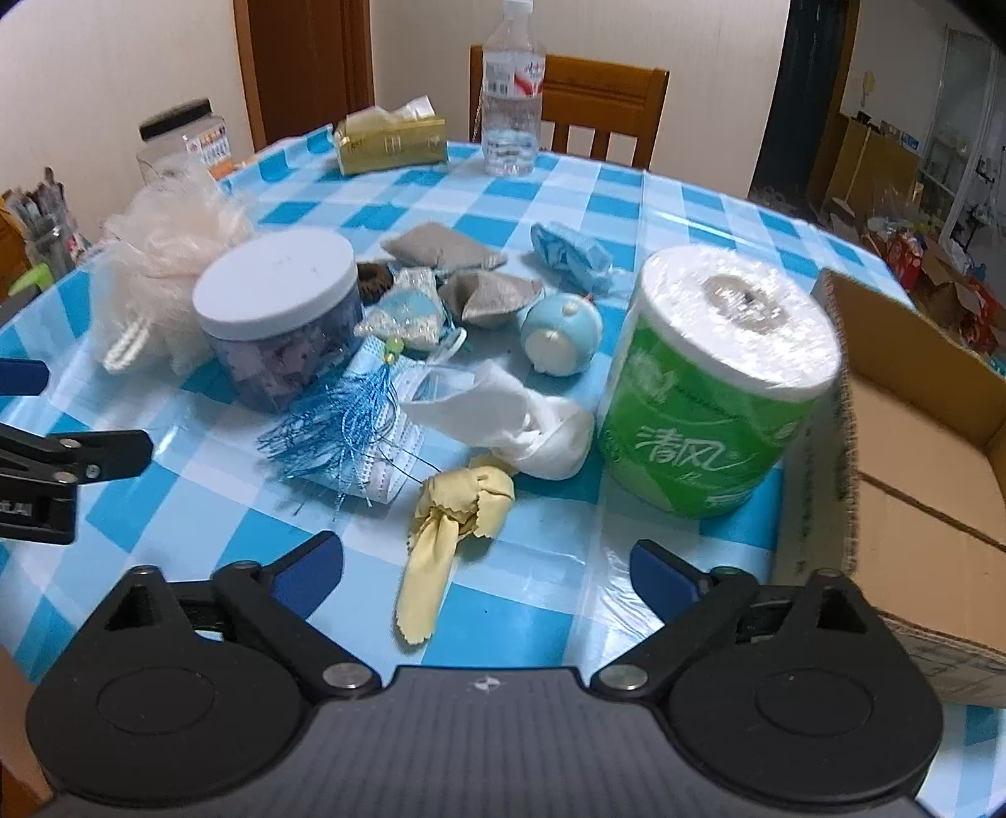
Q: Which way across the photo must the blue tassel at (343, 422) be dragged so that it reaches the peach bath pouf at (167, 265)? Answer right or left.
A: left
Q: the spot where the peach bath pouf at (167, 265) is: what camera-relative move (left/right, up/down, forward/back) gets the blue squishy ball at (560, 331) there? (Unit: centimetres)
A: 23.2 cm to the left, 4.7 cm up, 2.2 cm back
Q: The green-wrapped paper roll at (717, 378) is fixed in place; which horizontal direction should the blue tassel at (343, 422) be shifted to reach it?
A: right
